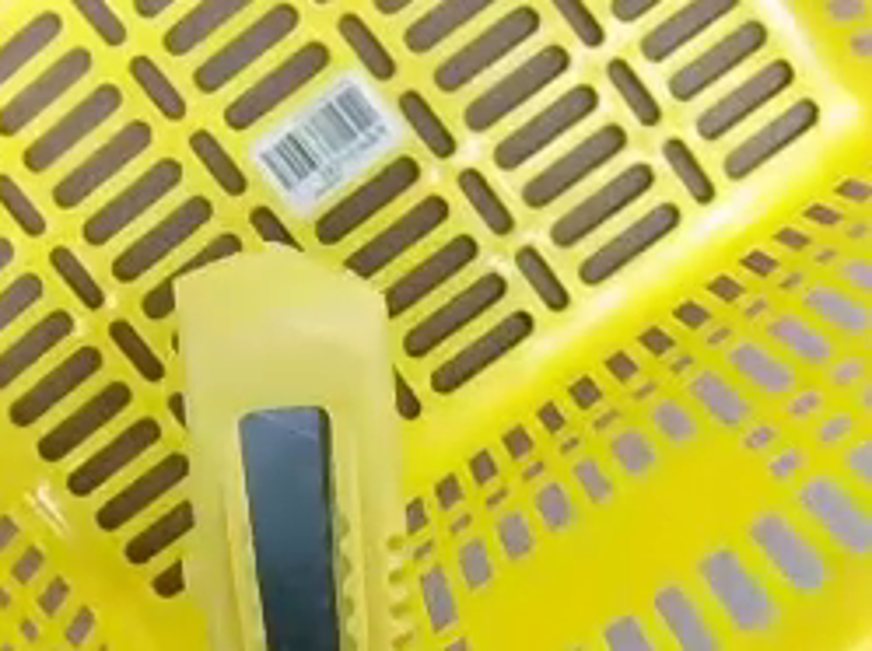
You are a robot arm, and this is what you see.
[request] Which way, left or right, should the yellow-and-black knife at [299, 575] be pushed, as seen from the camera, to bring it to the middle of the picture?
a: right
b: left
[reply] a
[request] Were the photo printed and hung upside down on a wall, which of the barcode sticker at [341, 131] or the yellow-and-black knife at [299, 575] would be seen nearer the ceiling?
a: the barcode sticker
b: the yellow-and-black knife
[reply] b
